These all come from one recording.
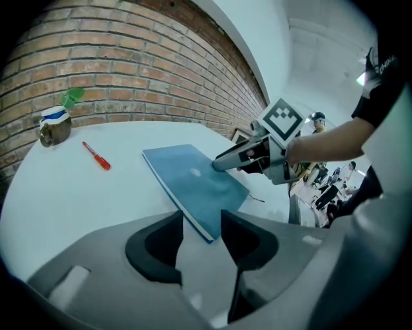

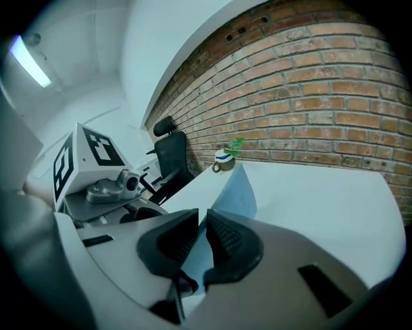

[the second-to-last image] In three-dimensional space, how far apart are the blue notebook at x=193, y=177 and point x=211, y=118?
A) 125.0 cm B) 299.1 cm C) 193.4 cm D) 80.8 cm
D)
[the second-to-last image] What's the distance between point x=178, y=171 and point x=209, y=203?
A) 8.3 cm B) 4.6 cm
A)
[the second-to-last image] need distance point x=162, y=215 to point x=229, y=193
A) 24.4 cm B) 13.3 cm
B)
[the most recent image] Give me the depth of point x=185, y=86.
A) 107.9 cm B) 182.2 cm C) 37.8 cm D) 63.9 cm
D)
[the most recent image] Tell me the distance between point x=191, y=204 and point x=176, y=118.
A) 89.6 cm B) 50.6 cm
A)
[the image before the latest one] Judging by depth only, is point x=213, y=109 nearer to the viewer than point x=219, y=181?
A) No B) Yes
A)
